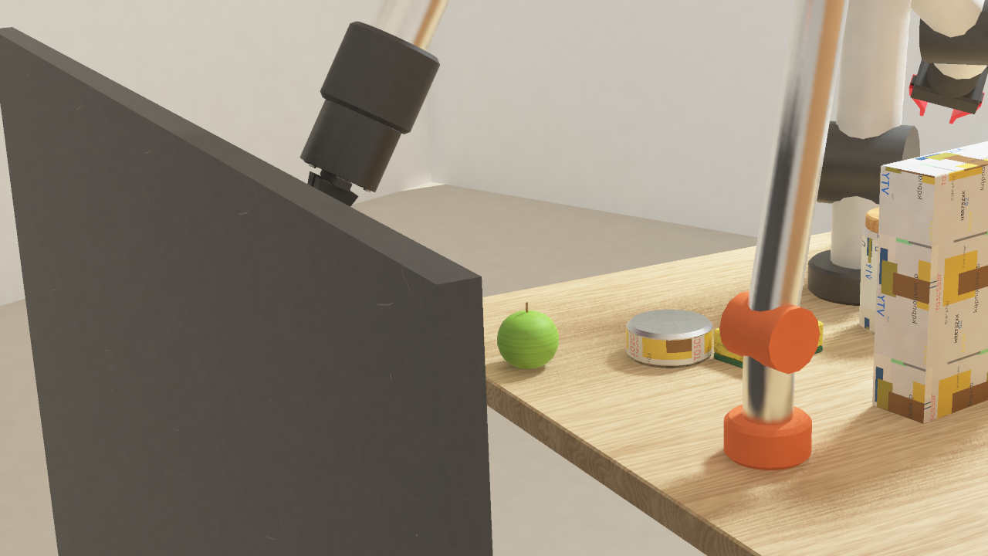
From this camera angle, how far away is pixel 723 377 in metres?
1.485

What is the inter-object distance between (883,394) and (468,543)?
0.815 meters

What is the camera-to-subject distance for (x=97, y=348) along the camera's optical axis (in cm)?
124.9

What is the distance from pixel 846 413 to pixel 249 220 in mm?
729

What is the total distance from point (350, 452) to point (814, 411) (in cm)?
74.1

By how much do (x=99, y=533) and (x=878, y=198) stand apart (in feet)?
2.828

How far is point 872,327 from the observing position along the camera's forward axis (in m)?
1.577

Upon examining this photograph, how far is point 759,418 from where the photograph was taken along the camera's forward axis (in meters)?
1.277

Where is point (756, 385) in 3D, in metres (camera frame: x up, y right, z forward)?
(-0.088, 0.213, 1.271)

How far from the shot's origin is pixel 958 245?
1331 mm

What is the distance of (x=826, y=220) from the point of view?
5.277 meters

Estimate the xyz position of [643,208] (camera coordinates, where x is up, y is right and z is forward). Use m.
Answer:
(0.258, 0.553, 5.777)

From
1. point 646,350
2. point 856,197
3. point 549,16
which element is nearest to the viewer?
point 646,350

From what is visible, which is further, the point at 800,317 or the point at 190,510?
the point at 800,317

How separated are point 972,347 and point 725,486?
0.946 feet

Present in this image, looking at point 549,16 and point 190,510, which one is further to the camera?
point 549,16

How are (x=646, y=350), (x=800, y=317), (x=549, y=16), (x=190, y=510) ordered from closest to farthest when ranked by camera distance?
(x=190, y=510) < (x=800, y=317) < (x=646, y=350) < (x=549, y=16)

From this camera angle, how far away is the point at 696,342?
1.508m

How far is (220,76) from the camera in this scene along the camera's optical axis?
218.29 inches

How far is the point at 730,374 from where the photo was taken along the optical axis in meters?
1.492

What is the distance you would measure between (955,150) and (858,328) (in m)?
0.278

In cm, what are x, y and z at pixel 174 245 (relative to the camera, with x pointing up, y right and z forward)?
(2.0, -20.0, 97.7)

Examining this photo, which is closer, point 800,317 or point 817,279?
point 800,317
